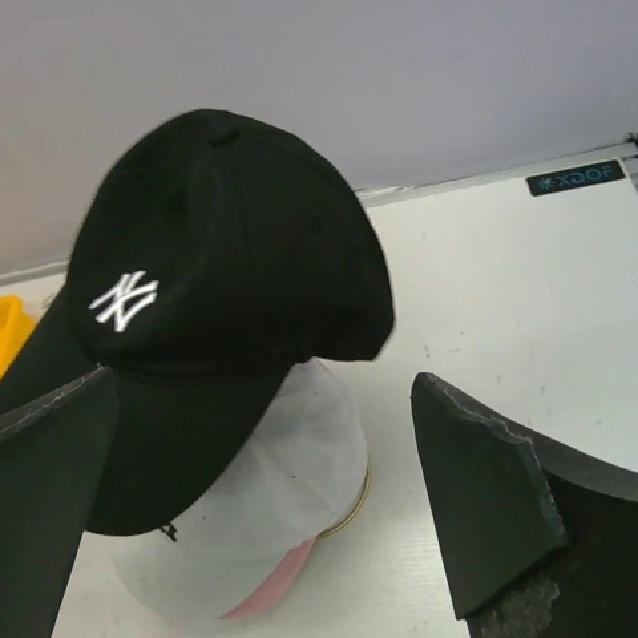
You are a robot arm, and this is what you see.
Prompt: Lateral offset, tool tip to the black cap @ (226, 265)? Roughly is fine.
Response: 0.02 m left

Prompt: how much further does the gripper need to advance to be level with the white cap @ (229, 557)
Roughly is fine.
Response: Roughly 0.03 m

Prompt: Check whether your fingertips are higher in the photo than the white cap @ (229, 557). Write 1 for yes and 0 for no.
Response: 1

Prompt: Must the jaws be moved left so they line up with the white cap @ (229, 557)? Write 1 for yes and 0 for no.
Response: 1

